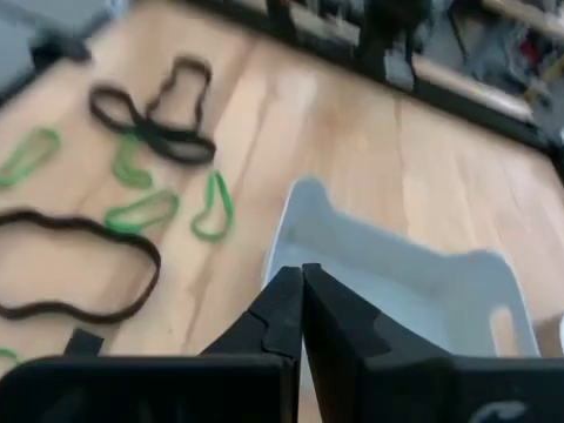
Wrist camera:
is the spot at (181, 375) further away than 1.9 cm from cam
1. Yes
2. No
1. Yes
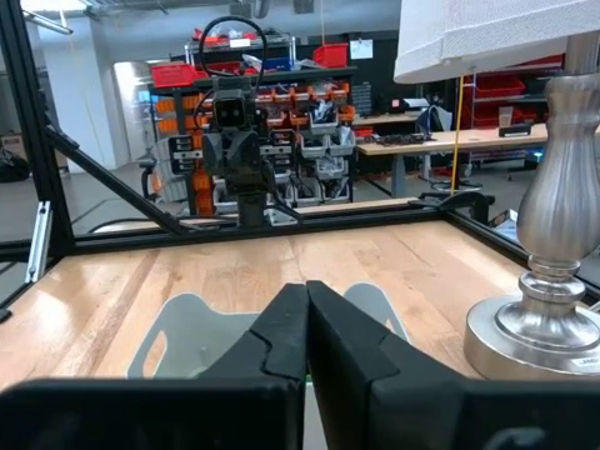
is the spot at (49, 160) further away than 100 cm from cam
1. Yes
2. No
2. No
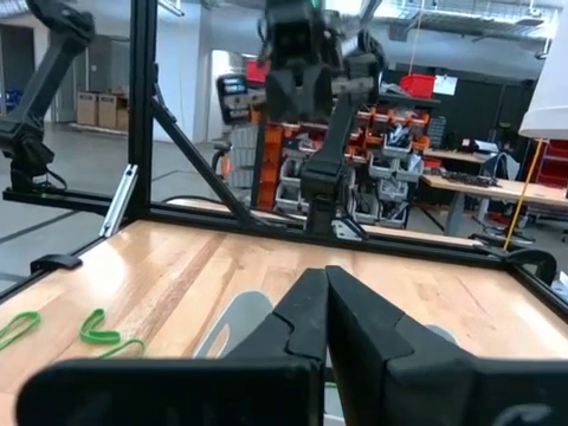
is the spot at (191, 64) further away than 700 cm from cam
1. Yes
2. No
2. No
